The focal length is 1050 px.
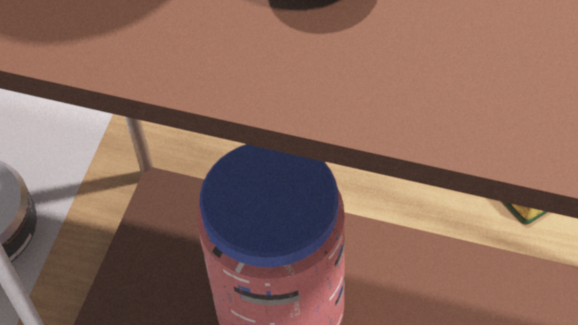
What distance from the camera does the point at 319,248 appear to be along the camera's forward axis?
583 millimetres

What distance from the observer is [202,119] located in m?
0.398

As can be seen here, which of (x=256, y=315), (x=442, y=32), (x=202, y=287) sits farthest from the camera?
(x=202, y=287)

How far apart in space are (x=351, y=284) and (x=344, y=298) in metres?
0.029

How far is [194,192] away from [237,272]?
185 mm

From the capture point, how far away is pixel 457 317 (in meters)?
0.693

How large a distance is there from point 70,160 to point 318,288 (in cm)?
27.2

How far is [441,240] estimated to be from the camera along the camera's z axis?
2.384 ft

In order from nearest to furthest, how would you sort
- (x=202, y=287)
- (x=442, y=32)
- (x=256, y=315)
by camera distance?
(x=442, y=32)
(x=256, y=315)
(x=202, y=287)

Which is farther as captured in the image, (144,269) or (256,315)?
(144,269)

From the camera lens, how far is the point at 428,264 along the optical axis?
2.351 ft

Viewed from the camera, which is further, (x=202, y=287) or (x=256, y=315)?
(x=202, y=287)

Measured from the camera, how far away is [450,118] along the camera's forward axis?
1.281 ft

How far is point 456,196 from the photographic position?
2.499ft

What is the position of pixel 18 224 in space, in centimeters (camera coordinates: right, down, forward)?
(-18.8, 4.3, 72.7)

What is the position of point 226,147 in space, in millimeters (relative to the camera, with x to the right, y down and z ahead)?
(-48, -12, 795)

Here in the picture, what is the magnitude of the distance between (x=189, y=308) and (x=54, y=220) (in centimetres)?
13.2

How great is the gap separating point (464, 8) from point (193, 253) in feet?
1.179

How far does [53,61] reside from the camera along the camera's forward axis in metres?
0.414

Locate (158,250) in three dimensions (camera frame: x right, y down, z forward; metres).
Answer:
(-0.091, 0.061, 0.732)

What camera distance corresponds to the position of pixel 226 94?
0.401m

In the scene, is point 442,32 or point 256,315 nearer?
point 442,32

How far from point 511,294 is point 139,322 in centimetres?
24.9
